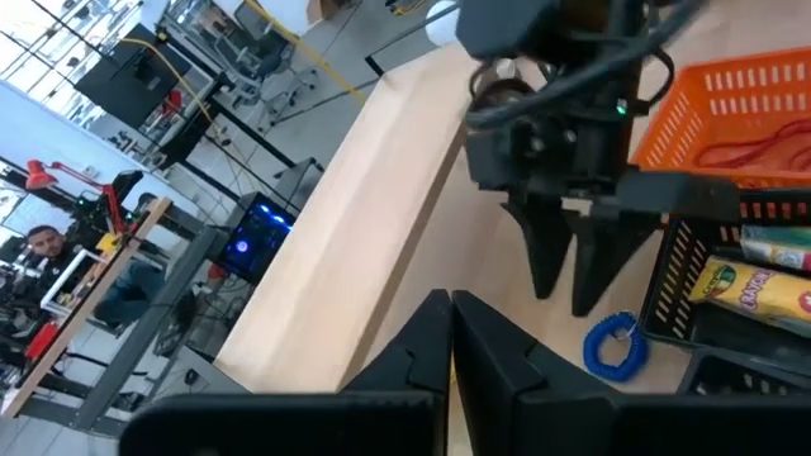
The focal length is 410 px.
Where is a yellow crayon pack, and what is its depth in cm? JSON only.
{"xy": [758, 291], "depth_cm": 24.7}
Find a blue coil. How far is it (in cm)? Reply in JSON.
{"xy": [621, 373], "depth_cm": 28.9}
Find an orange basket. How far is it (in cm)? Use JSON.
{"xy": [736, 99], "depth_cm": 33.3}
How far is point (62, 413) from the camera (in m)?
2.09
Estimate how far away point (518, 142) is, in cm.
23.4
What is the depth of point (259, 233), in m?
2.48
